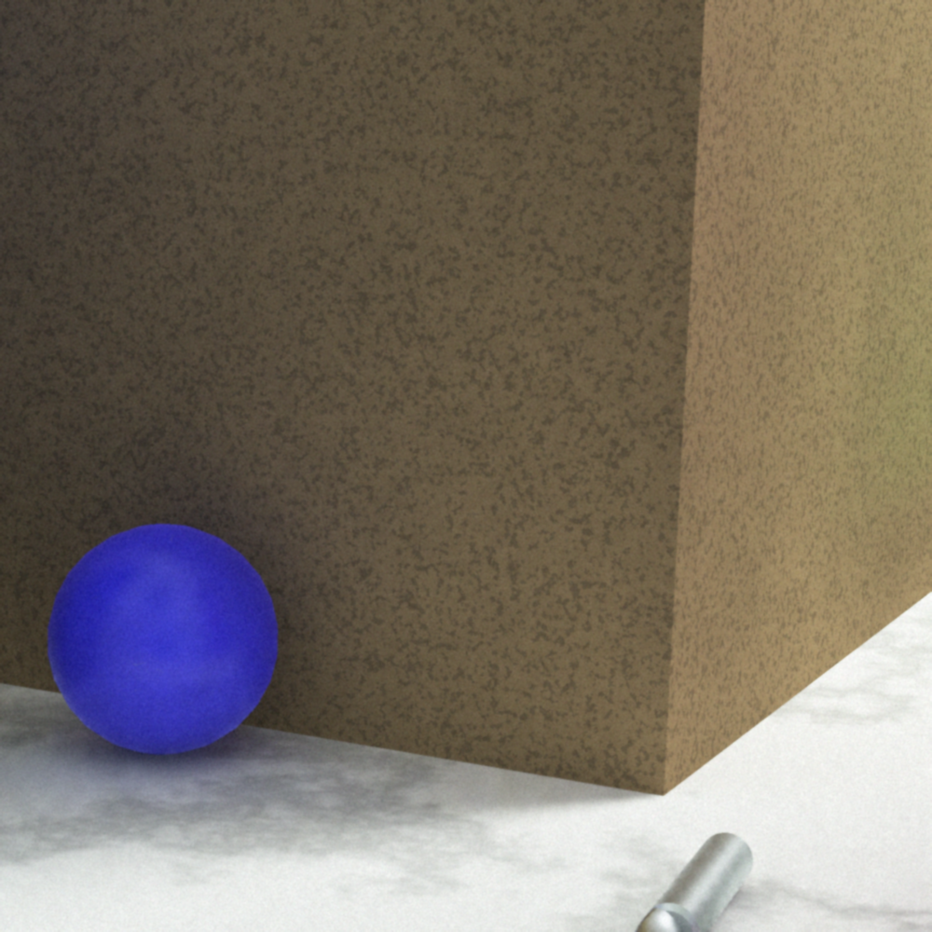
So how far away from us is the ball @ (162, 638) in this picture (centimeters)?
Answer: 46.0
So how far away from us is point (133, 367) in this picture (centimeters)?
Answer: 50.1
So how far away from us is point (894, 596) in this picture (centimeters)?
Answer: 60.5
So how far away from us is point (179, 476) in this picture (centimeters)?
Answer: 50.1
So how far away from us is point (750, 867) in this picture (centimeters)?
Answer: 41.8
So how far away from us is point (726, 222) in this picture (centimeters)?
Answer: 46.5
